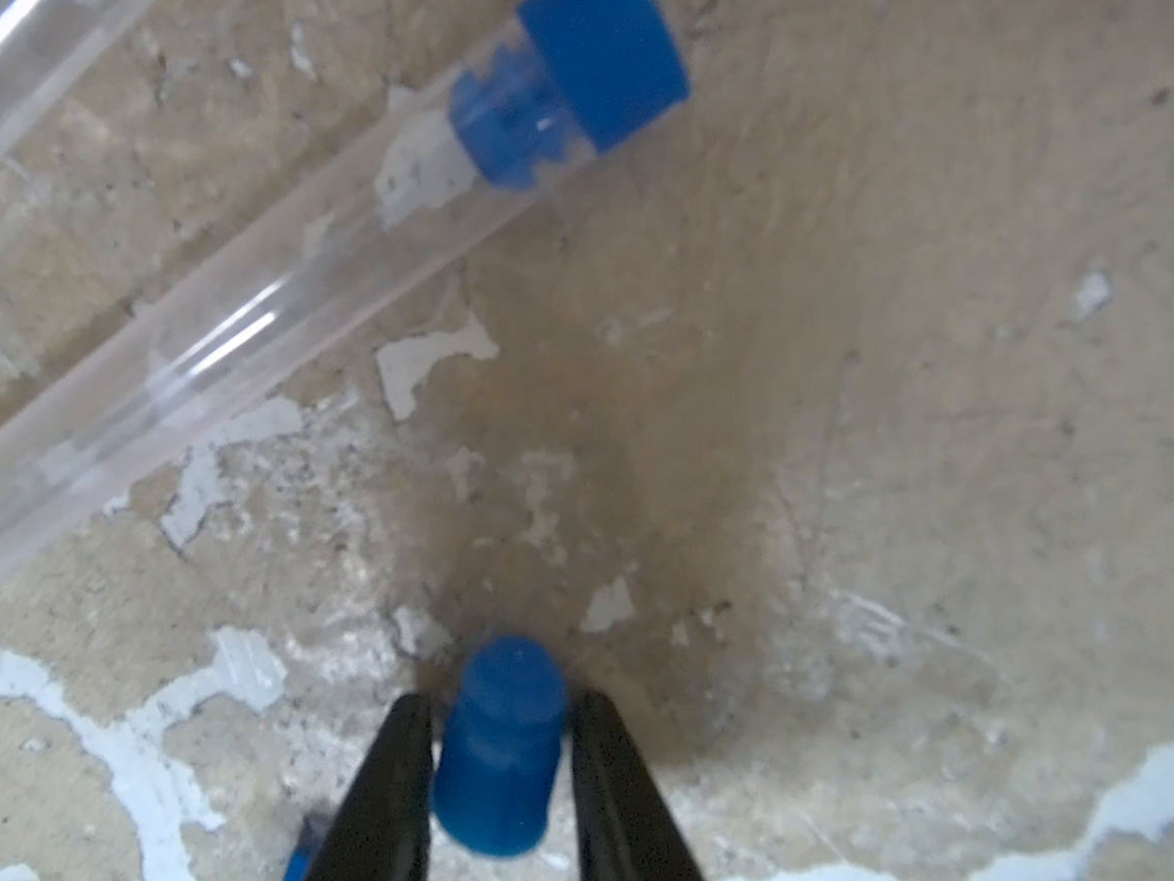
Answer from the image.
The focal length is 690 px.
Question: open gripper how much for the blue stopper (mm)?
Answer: 16 millimeters

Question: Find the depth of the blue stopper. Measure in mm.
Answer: 86 millimeters

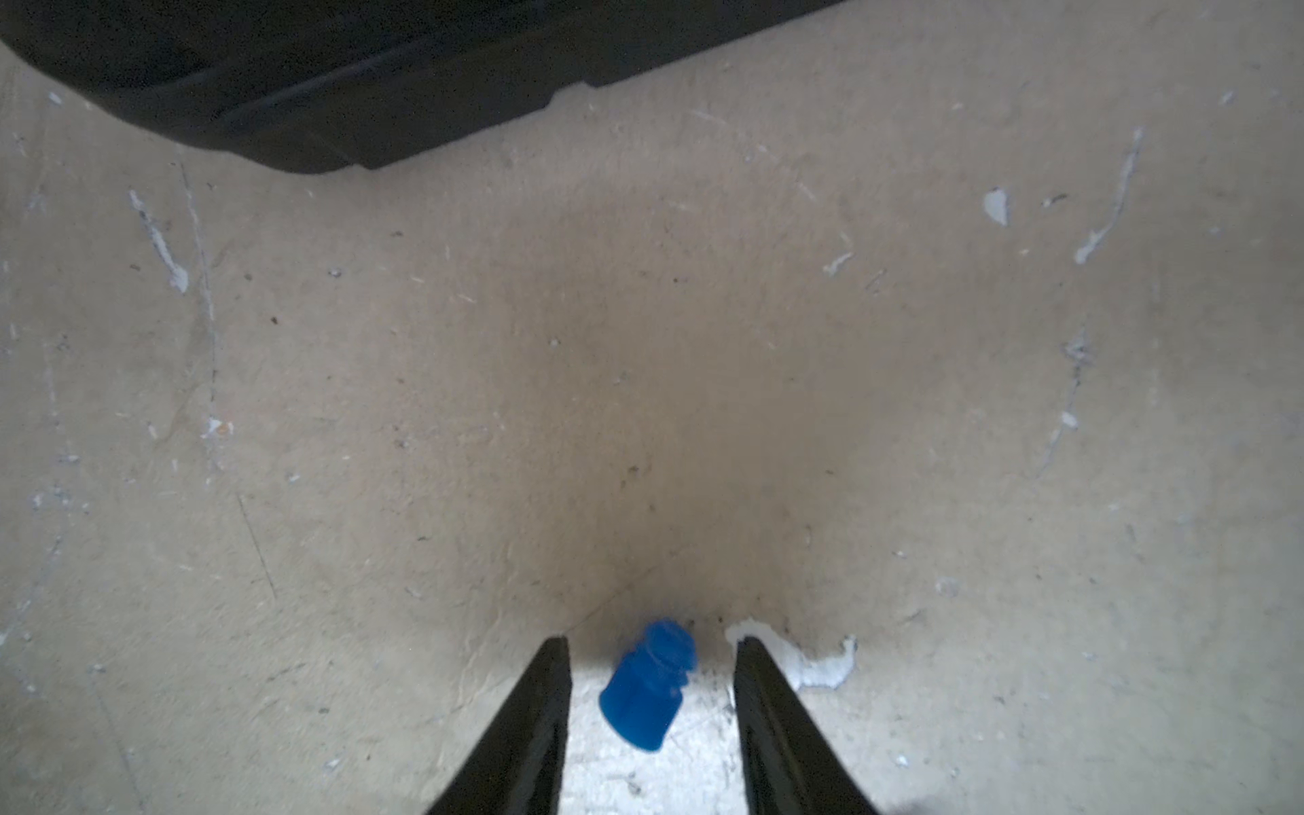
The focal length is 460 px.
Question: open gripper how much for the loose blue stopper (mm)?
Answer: 15 millimeters

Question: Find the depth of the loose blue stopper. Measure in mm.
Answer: 96 millimeters

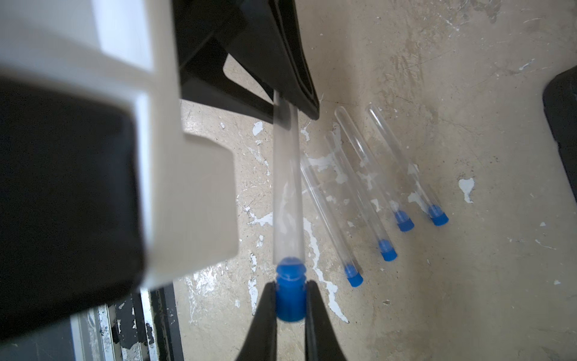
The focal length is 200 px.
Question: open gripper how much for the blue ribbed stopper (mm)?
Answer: 13 millimeters

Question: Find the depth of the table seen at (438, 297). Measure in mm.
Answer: 252 millimeters

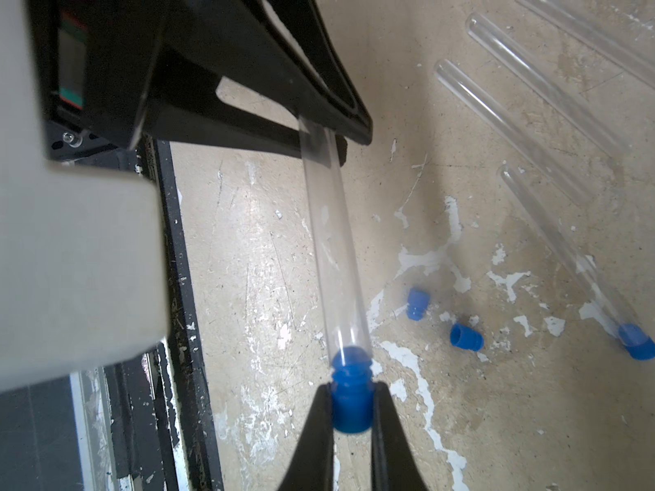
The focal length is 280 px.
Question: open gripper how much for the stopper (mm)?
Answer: 13 millimeters

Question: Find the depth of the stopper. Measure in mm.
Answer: 83 millimeters

